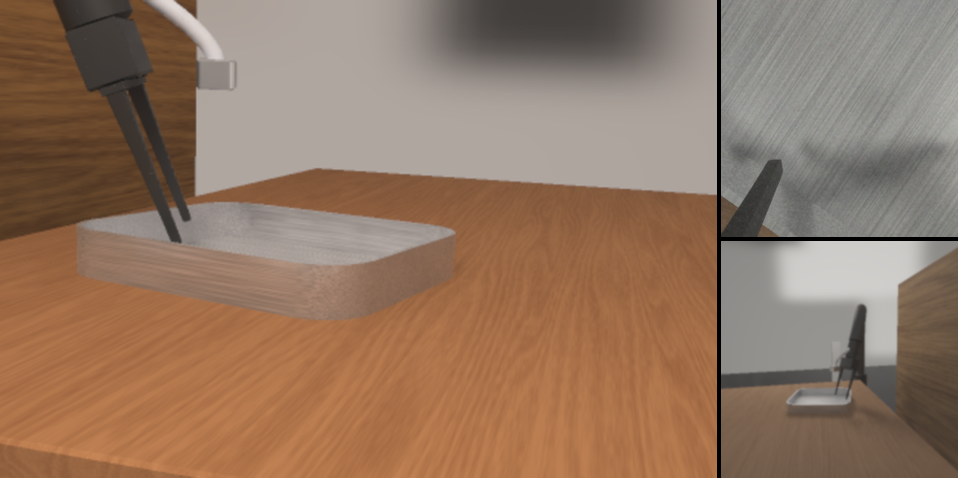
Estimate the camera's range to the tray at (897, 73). around 5.1 inches
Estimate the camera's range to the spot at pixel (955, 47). around 4.9 inches
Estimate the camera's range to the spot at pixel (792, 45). around 5.3 inches
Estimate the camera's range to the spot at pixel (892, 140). around 5.2 inches
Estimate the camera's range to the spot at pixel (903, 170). around 5.2 inches
